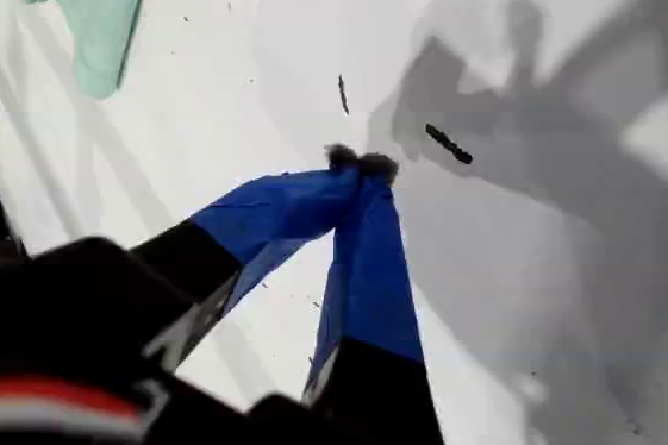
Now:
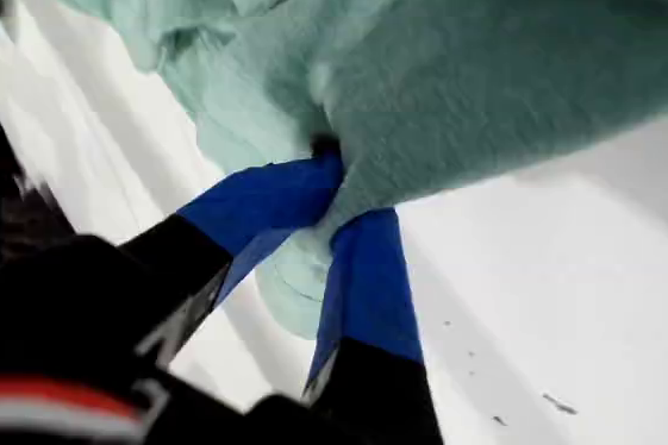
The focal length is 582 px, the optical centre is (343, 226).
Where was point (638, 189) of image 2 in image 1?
[171, 50]
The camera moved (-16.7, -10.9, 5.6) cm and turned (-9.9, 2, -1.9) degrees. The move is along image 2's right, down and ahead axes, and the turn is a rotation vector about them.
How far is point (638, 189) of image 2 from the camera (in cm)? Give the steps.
Same point in image 1: (171, 50)
Lens distortion: small
With the camera's turn undone = (171, 50) rotated by (9.9, -2, 1.9) degrees = (143, -77)
Shift in x = 143 − 638 = -495 px
Pixels from centre = 143 − 343 = -200 px
Depth = (focal length × move right − pixels from centre × move ahead) / shift = (582 × (-16.7) − (-200) × 5.6) / (-495) = (-9719.4 − (-1120)) / (-495) = -8599.4 / (-495) = 17.4 cm
